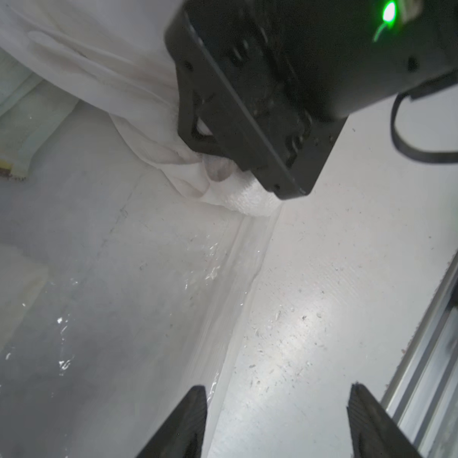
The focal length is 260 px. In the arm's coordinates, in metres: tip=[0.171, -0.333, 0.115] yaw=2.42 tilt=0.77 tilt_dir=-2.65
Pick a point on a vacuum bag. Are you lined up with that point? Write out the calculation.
Vacuum bag: pixel (122, 277)
Going straight down, the gripper lands at: (211, 345)
Error right in the picture: about -0.062 m
Error up in the picture: about 0.043 m
Picture right, in the arm's axes = (cos(yaw), sin(yaw)) = (cos(2.42), sin(2.42)) = (-0.751, 0.661)
Picture up, in the arm's axes = (-sin(yaw), cos(yaw)) = (-0.661, -0.751)
Move = error right * picture right + error up * picture up = -0.062 * (-0.751, 0.661) + 0.043 * (-0.661, -0.751) = (0.018, -0.073) m
Target = tip + move = (0.171, -0.333) + (0.018, -0.073) = (0.189, -0.406) m
Distance to move = sqrt(0.018^2 + (-0.073)^2) = 0.075 m
Lined up (within 0.02 m)? 0.075 >= 0.02, so no
